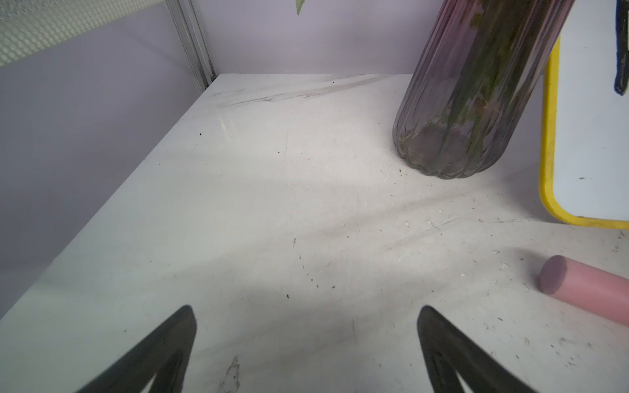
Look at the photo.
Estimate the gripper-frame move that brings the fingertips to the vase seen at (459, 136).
right by 0.133 m, up by 0.043 m, forward by 0.134 m
